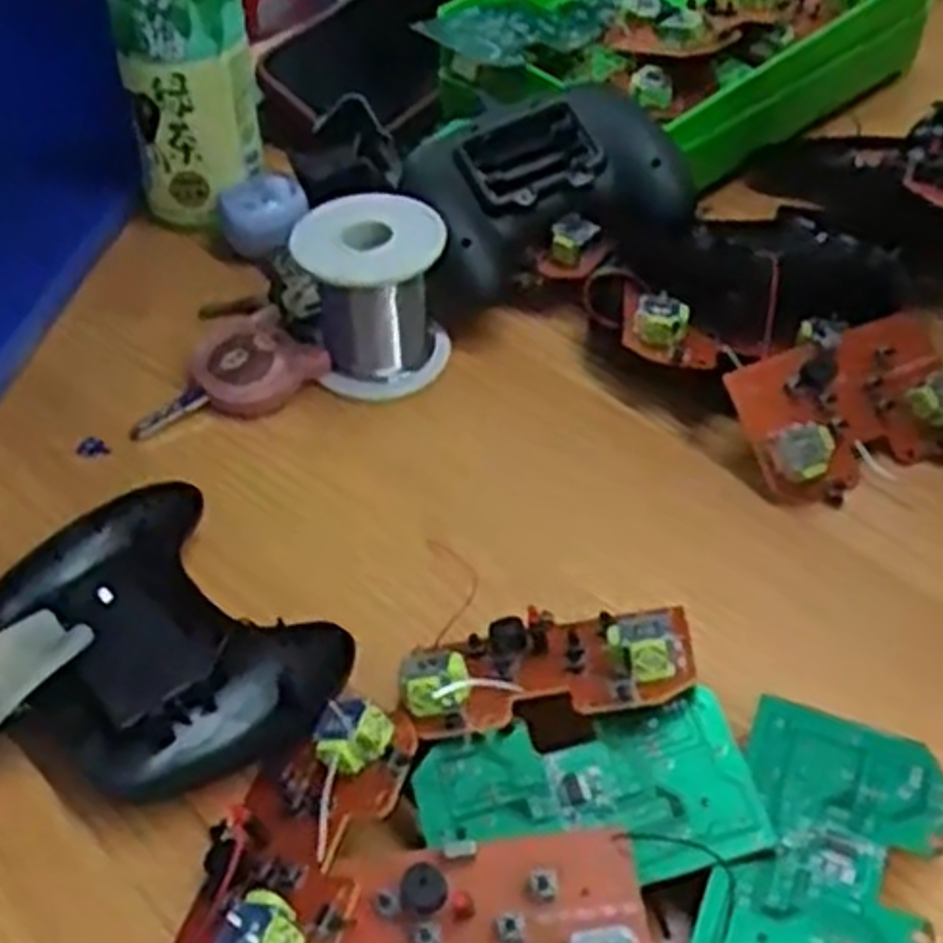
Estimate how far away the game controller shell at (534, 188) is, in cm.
54.7
